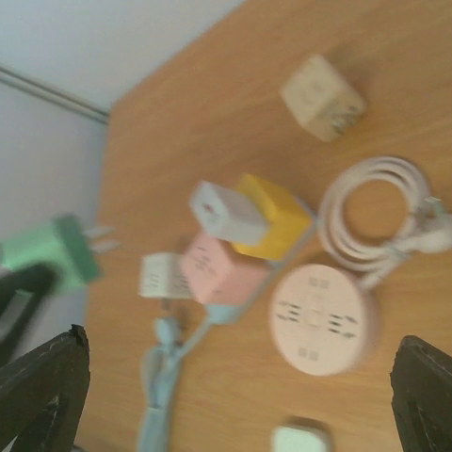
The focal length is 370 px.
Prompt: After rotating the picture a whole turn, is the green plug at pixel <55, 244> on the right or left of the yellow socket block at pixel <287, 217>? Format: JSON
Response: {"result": "left"}

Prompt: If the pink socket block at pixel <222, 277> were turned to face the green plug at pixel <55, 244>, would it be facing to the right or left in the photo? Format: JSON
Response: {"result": "left"}

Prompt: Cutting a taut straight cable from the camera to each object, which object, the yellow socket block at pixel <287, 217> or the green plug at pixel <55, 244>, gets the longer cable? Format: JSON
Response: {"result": "the yellow socket block"}

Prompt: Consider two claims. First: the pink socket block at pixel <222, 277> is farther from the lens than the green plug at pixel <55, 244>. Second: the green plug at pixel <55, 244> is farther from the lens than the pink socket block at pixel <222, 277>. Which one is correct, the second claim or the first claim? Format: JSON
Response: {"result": "the first claim"}

